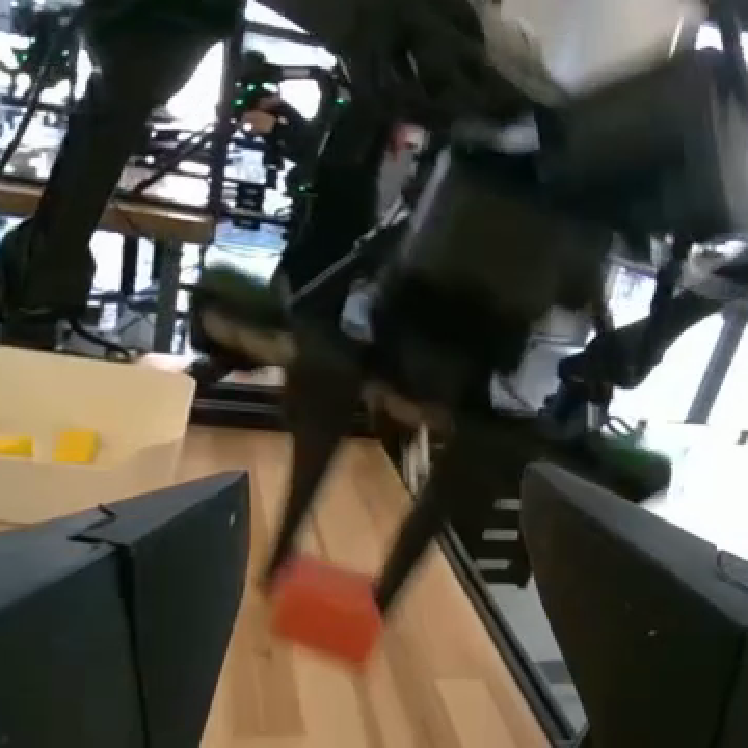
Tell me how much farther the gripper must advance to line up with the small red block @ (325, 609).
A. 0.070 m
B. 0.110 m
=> A. 0.070 m
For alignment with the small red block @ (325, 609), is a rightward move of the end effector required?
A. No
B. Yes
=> A. No
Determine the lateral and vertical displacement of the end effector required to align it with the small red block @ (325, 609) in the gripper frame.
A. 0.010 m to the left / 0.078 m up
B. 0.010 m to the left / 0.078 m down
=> B. 0.010 m to the left / 0.078 m down
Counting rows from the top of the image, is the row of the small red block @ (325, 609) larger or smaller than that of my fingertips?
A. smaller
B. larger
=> B. larger
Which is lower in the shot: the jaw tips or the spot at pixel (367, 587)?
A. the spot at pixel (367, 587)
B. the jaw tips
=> A. the spot at pixel (367, 587)
